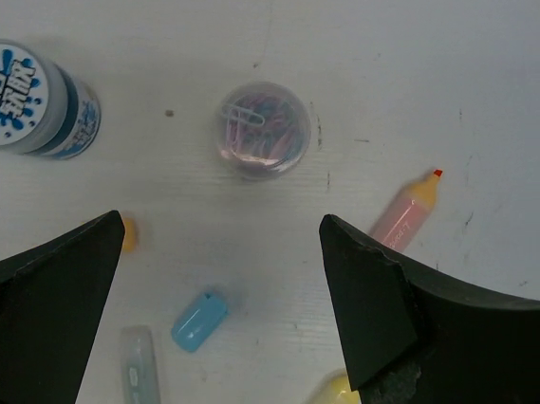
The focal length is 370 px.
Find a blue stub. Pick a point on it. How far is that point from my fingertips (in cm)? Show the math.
Where the fingertips would meet: at (220, 223), depth ~ 14.9 cm
Blue stub: at (208, 311), depth ~ 25.8 cm
Forward = object depth - fingertip depth = 25.8 - 14.9 = 10.9 cm
Right of the fingertips ~ -1.3 cm
Down from the fingertips ~ 7.3 cm
Straight-line distance = sqrt(forward**2 + right**2 + down**2) = sqrt(10.9**2 + (-1.3)**2 + 7.3**2) = 13.2 cm
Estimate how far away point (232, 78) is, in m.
0.277
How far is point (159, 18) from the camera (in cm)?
27.9
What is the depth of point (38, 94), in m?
0.208
